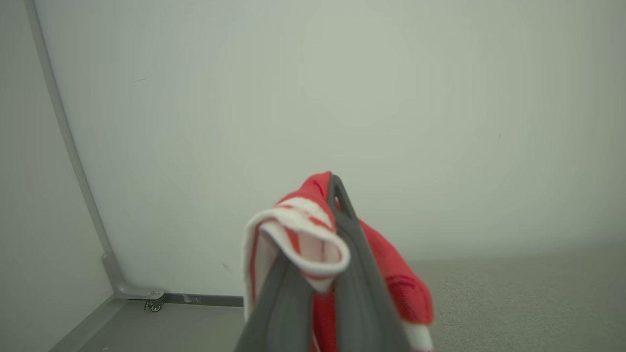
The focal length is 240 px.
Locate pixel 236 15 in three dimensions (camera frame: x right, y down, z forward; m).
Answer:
(-0.202, -0.471, 0.624)

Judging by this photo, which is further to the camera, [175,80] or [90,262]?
[90,262]

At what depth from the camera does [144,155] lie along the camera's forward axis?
0.820m

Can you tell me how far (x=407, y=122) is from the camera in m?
0.647

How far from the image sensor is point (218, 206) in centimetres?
84.3

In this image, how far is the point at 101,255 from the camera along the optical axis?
3.108ft

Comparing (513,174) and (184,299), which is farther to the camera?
(184,299)

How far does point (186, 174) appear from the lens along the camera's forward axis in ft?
2.687

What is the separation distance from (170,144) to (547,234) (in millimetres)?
1199

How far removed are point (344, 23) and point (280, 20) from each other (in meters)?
0.162

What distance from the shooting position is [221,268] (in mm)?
938

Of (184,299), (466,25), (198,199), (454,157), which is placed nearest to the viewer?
(466,25)

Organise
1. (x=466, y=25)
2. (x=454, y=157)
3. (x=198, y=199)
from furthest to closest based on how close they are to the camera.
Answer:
(x=198, y=199) → (x=454, y=157) → (x=466, y=25)

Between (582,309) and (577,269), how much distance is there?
0.516ft

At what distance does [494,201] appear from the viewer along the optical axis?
0.683 m

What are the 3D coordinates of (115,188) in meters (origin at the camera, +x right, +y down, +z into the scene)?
(-0.743, -0.024, 0.886)

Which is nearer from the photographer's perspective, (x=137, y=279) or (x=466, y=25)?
(x=466, y=25)

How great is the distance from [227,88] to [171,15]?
0.785 feet

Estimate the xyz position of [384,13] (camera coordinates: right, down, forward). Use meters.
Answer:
(0.167, -0.432, 0.569)

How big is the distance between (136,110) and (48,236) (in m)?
0.516

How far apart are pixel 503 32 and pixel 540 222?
1.726 ft

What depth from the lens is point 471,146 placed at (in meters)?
0.641

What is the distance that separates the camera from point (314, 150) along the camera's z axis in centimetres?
71.9
